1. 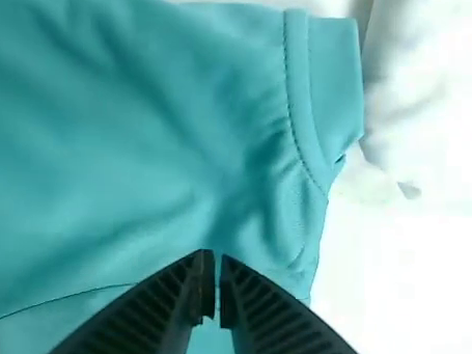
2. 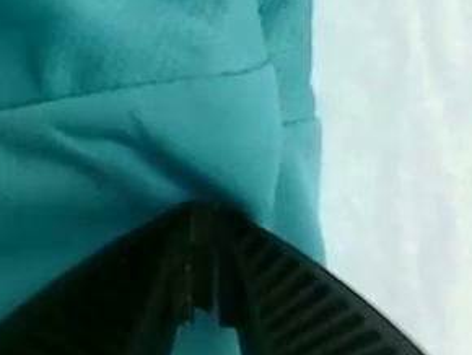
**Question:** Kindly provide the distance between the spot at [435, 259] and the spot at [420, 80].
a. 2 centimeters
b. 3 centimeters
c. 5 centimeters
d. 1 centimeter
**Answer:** b

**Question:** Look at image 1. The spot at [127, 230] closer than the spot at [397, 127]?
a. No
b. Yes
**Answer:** a

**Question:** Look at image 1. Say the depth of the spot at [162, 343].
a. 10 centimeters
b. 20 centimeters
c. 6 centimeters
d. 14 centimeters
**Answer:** a

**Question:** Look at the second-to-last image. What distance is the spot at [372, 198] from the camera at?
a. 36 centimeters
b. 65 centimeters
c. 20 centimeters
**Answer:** c

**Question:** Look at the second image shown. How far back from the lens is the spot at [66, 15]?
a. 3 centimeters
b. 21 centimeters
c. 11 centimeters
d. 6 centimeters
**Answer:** c

